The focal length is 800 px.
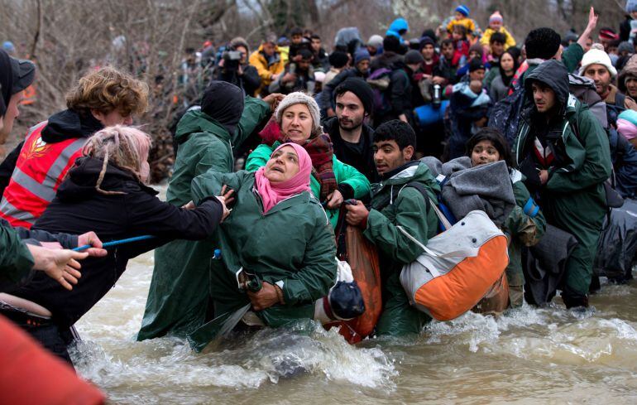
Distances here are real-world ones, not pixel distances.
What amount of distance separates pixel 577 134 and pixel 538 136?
0.31 meters

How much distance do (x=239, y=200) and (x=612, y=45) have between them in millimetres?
9790

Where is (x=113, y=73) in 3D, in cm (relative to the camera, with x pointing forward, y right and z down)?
(469, -120, -75)

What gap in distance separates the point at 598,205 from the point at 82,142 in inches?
156

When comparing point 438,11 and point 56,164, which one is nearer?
point 56,164

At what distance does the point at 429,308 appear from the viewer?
16.8ft

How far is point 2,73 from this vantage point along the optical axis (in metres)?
3.59

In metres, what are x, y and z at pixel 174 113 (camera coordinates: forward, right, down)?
(13.31, -2.38, -1.48)

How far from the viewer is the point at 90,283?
13.3 feet

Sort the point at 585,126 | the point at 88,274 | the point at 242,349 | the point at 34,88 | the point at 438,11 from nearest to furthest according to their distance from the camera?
the point at 88,274 → the point at 242,349 → the point at 585,126 → the point at 34,88 → the point at 438,11

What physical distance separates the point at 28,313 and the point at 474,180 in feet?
10.3

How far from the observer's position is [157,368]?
4836 mm

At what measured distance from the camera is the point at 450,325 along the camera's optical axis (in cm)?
580

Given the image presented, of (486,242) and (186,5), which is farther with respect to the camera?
(186,5)

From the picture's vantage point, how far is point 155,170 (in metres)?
13.1

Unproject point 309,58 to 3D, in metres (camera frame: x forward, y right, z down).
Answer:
(11.66, -0.13, -2.09)

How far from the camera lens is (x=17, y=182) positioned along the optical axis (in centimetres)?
452

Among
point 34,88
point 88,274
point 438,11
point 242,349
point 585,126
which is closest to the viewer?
point 88,274

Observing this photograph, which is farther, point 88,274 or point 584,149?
point 584,149

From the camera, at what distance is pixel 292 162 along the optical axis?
4.85 meters

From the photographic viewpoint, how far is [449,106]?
1038cm

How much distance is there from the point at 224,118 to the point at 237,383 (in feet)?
6.09

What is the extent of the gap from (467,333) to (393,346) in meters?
0.67
